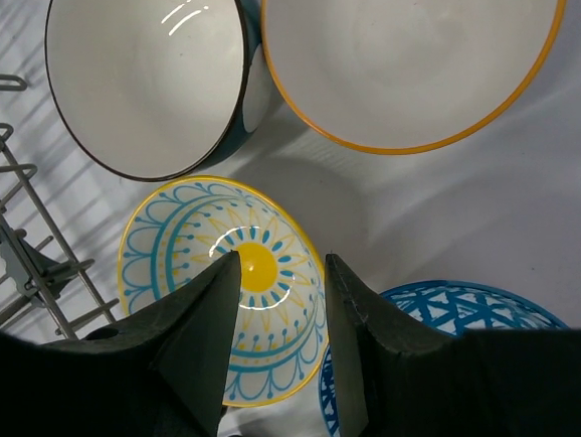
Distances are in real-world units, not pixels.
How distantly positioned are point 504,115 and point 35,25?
30.5cm

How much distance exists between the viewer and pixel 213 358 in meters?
0.103

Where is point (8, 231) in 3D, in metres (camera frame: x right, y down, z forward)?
(-0.147, 0.007, 0.205)

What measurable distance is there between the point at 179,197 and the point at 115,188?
0.097 meters

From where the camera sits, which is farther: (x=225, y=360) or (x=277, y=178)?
(x=277, y=178)

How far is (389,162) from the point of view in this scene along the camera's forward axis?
21.0 cm

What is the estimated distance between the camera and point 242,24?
159 mm

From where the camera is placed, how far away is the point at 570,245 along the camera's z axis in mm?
189

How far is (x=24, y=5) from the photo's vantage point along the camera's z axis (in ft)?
0.894

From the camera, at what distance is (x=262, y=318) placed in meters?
0.242

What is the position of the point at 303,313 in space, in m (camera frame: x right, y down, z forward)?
(0.007, 0.054, 0.226)

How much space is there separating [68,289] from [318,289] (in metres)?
0.212

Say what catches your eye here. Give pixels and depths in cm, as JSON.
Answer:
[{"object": "dark-rimmed white bowl", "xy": [147, 68], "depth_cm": 23.0}, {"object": "yellow-and-blue patterned bowl", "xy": [181, 246], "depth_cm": 23.9}, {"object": "blue patterned bowl", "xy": [467, 310], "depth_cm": 19.8}, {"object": "orange-rimmed bowl", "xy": [407, 54], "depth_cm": 19.1}]

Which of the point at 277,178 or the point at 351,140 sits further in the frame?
the point at 277,178

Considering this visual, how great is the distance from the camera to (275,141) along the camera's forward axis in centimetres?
22.9

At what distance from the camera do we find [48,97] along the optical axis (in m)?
0.281

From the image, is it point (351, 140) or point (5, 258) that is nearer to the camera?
point (351, 140)
